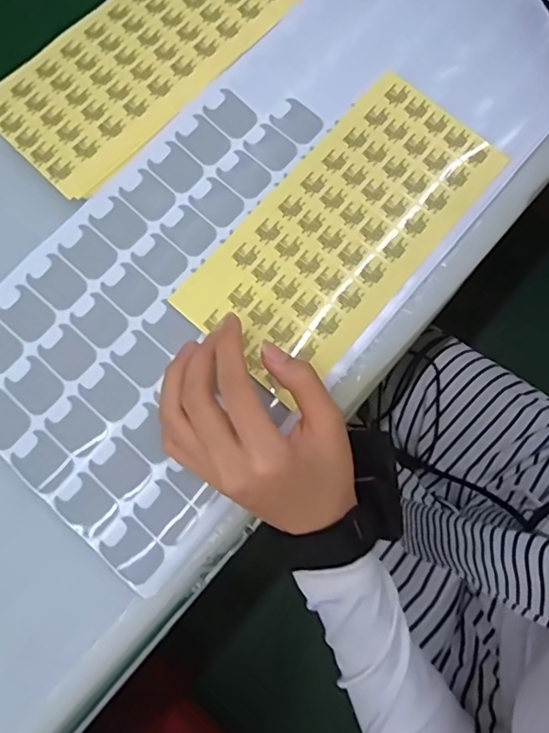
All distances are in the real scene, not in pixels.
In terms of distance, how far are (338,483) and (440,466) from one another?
312mm

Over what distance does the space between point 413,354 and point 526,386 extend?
0.130 meters

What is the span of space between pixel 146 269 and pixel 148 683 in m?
0.765

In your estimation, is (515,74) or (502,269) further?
(502,269)

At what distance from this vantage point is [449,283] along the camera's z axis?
0.344 m

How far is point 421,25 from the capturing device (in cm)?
36.9

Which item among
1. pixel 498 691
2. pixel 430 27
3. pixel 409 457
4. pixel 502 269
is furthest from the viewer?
pixel 502 269

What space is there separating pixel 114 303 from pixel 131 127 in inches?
4.79

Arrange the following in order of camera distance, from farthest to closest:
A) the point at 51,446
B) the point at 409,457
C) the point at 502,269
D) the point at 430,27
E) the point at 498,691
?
the point at 502,269
the point at 409,457
the point at 498,691
the point at 430,27
the point at 51,446

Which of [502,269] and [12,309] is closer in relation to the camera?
[12,309]

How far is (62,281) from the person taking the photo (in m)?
0.352

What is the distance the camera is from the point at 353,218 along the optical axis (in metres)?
0.342

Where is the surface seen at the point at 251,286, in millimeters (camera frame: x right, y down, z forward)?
(-14, -51, 340)

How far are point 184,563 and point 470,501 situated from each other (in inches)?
12.94

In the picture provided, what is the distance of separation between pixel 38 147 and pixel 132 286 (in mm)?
116

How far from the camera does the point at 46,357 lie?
346mm

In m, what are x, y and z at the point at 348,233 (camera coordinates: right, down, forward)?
(0.048, -0.086, 0.341)

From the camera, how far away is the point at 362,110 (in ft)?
1.165

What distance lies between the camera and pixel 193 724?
89.3cm

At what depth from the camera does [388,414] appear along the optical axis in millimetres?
593

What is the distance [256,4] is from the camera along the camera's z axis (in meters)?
0.372

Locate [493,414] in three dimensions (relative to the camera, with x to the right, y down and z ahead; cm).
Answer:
(22.8, 4.9, 55.4)

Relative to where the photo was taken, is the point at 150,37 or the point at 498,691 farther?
the point at 498,691
